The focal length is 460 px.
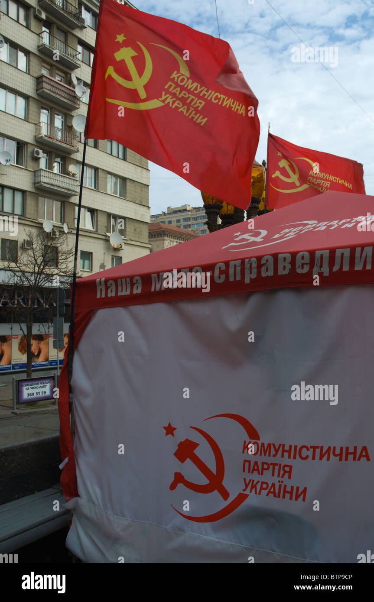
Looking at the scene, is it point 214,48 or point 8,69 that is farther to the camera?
point 8,69

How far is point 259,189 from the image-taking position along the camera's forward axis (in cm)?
841

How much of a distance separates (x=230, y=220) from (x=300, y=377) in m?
5.66

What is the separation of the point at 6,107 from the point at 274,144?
21297mm

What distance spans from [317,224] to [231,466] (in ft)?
5.83

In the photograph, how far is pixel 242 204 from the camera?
4.83m

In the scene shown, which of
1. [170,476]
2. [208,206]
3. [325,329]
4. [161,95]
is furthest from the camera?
[208,206]

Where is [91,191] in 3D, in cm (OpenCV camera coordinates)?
(-609, -698, 2894)

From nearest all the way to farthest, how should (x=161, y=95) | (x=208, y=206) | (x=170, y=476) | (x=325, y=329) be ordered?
(x=325, y=329), (x=170, y=476), (x=161, y=95), (x=208, y=206)

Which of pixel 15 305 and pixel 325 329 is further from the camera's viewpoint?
pixel 15 305

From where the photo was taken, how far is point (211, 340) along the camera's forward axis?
10.3 ft

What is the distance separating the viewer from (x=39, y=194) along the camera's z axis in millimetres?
25766

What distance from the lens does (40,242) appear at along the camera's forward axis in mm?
24328

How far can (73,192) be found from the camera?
27.1m

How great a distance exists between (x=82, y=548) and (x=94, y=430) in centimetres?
86

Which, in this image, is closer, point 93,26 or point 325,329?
point 325,329

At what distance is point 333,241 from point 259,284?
514 mm

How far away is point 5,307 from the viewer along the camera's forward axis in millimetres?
22250

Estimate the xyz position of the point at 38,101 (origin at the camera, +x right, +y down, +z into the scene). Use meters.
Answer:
(-8.42, -11.32, 25.88)

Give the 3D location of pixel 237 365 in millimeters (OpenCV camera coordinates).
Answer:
(333, 426, 2990)

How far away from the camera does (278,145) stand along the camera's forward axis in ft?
25.4

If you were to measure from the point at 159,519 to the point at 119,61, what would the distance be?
3825mm

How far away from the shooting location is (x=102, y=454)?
3609 millimetres
